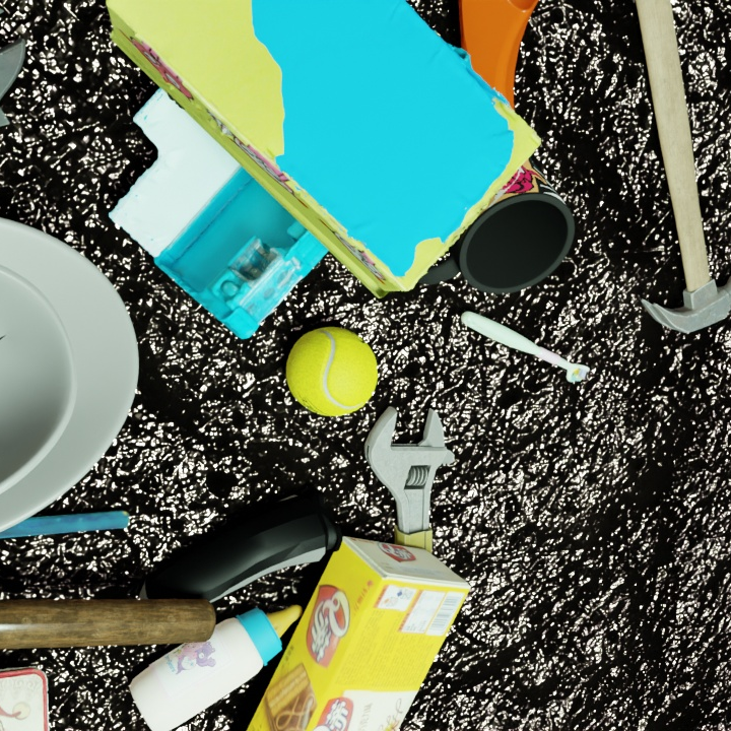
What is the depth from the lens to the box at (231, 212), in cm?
57.0
